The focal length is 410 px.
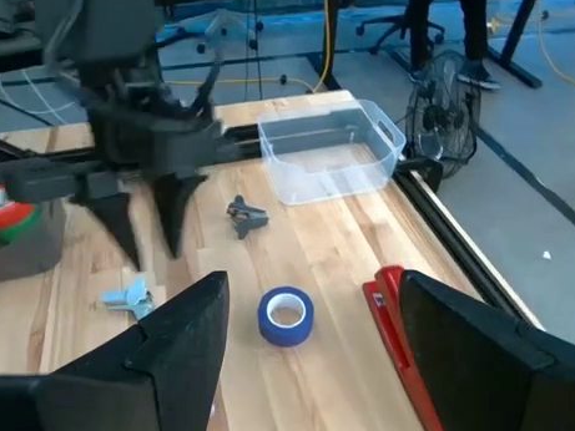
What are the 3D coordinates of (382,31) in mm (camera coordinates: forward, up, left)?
(3297, 1505, -776)

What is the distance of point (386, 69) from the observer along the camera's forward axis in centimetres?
283.9

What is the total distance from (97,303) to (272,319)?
20.8 centimetres

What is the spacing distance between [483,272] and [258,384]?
0.304 m

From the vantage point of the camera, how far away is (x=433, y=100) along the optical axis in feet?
5.782

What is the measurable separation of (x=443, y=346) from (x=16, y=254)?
51.9 centimetres

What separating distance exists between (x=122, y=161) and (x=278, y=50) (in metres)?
3.081

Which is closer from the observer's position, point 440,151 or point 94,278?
point 94,278

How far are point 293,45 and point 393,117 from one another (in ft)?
4.124

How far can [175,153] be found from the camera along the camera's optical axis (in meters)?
0.266

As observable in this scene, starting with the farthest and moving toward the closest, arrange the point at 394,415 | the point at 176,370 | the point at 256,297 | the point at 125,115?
1. the point at 256,297
2. the point at 394,415
3. the point at 125,115
4. the point at 176,370

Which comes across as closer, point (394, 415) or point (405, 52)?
point (394, 415)

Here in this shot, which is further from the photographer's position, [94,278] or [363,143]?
[363,143]

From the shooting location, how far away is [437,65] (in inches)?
68.91

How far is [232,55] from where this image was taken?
303.2 centimetres

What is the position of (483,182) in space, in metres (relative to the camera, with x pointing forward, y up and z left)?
(2.028, 0.166, -0.984)

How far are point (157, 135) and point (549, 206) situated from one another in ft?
6.982

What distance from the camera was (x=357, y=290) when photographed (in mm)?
488

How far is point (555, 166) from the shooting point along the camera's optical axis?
84.95 inches

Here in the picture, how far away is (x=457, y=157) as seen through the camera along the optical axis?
1.978 metres

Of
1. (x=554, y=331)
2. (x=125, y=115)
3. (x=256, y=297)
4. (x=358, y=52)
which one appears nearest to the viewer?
(x=125, y=115)

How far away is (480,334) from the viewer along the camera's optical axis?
0.231 ft

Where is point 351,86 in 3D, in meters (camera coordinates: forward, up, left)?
(2.623, 0.838, -0.413)
